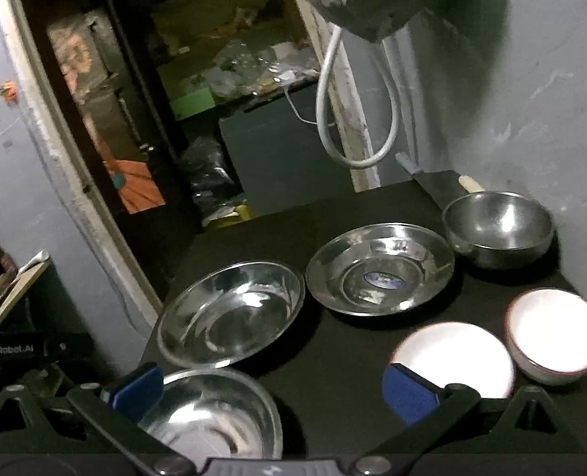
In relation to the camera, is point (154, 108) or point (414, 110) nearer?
point (414, 110)

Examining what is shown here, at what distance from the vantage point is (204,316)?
396 millimetres

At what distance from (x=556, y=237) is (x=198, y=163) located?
1733mm

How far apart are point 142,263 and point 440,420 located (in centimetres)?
109.3

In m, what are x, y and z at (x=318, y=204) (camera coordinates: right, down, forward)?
(0.043, -0.057, 0.579)

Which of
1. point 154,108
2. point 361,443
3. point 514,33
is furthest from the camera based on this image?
point 154,108

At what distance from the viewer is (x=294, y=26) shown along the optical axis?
170.5 centimetres

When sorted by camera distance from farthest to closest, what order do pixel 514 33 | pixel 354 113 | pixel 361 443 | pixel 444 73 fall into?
pixel 354 113
pixel 444 73
pixel 514 33
pixel 361 443

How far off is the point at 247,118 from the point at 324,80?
0.567 m

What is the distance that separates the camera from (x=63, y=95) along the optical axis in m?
0.771

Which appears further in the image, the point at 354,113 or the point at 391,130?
the point at 354,113

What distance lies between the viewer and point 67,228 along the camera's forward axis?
0.851 metres

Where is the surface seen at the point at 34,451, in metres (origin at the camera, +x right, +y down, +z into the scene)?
(-0.050, 0.040, 0.042)

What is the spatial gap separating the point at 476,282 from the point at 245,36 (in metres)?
1.940

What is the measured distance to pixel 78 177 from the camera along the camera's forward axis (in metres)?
0.803

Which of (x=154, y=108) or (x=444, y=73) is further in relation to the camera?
(x=154, y=108)

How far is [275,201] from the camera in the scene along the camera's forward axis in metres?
1.297

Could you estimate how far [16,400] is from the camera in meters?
0.058

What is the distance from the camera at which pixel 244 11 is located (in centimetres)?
166.1

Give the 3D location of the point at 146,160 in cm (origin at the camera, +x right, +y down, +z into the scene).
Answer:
(-72.0, -40.4, 157.2)

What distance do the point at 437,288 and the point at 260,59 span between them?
190.1cm

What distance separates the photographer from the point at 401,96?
2.212 ft

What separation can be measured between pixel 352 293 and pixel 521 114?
0.277 metres
